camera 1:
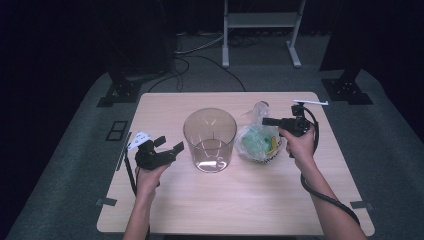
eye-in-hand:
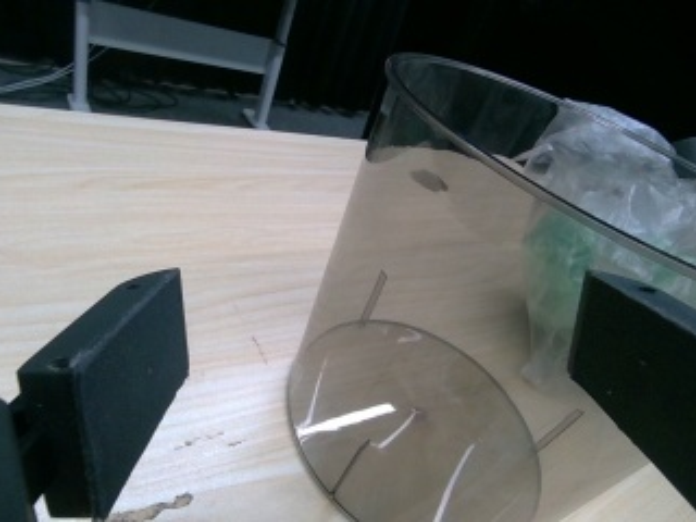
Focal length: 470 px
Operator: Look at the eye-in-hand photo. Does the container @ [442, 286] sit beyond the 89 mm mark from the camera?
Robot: Yes.
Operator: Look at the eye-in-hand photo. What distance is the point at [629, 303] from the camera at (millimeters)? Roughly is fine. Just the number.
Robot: 78
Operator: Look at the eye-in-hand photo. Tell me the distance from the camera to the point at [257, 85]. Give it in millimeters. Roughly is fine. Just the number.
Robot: 2466
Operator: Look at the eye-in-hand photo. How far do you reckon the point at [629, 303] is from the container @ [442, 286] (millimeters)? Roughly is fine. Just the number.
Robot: 56
